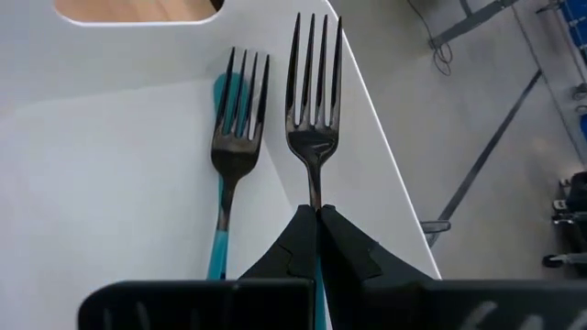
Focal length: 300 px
Tell me the distance from the viewpoint to the blue handle at column 218, row 256. Report lengths in m.
Answer:
0.15
Which would the camera see as farther away: the surface at column 575, row 70 or the surface at column 552, row 104?
Answer:
surface at column 575, row 70
Does the surface at column 549, row 271 or the surface at column 502, row 261 sit farther from the camera?
Answer:
surface at column 549, row 271
Work out how far the blue handle at column 218, row 256 is from the surface at column 571, row 267. Report lengths in m.
Answer:
3.47
How far is the surface at column 117, row 251 from where the picture was taken? Report lengths in m.
Answer:
0.13
From the camera, how far is the surface at column 571, row 267? Report lengths in m.
Answer:
2.51
Along the viewing direction, how far away is the surface at column 539, row 210? Report lengths in m.
Answer:
2.55
